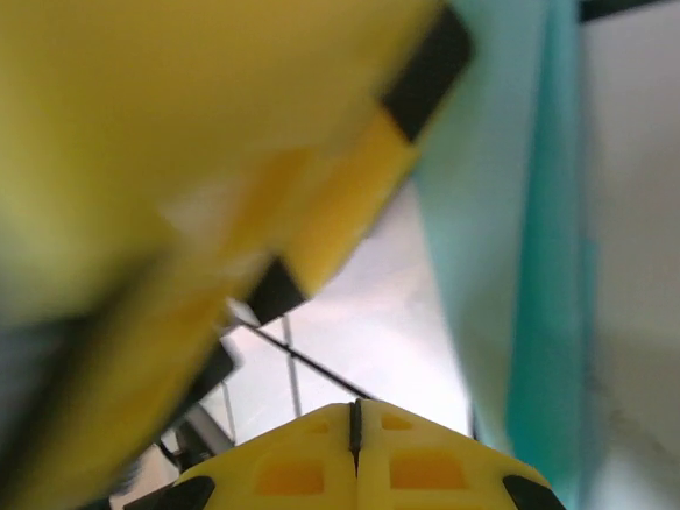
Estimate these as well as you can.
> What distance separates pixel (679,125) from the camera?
Approximately 0.067 meters.
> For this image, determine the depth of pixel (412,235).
Approximately 0.119 meters.
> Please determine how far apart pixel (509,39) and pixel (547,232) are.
Approximately 0.037 meters.
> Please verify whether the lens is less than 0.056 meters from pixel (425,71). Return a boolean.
False
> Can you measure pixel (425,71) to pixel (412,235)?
Approximately 0.043 meters.
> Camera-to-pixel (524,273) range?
Approximately 0.094 meters.
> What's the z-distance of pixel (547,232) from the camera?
Approximately 0.088 meters.
